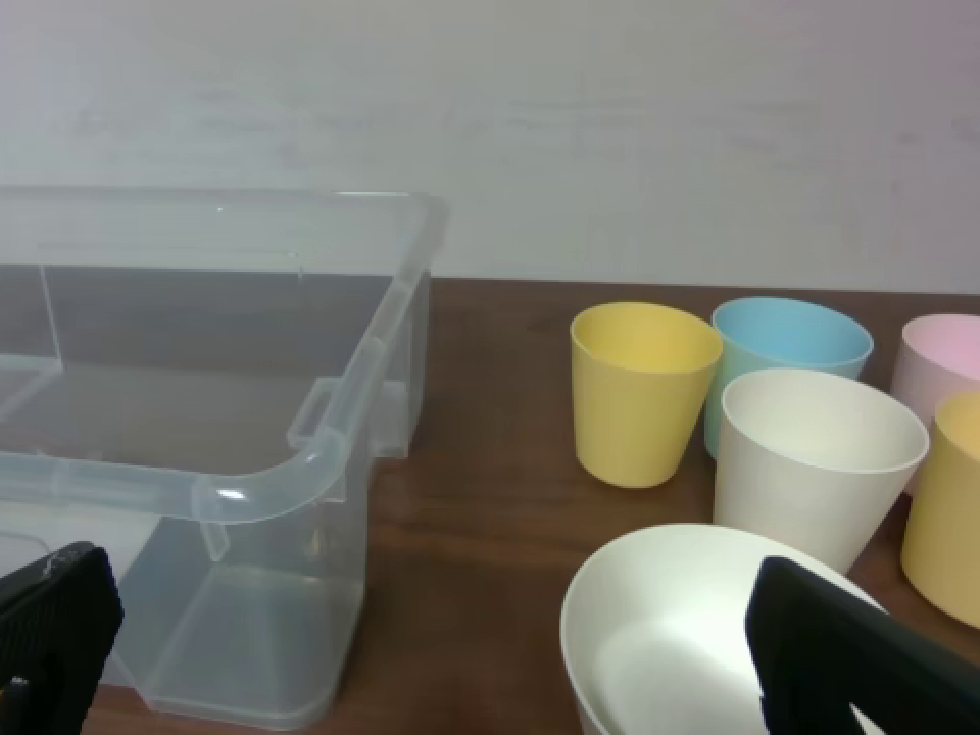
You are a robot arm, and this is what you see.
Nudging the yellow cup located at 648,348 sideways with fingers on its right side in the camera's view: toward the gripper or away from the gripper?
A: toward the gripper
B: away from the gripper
A

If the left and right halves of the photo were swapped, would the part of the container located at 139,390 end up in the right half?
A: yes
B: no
A

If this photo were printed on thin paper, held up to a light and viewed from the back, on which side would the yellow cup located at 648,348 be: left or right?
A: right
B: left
B

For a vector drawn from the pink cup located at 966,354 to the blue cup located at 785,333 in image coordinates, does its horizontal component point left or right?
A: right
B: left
B

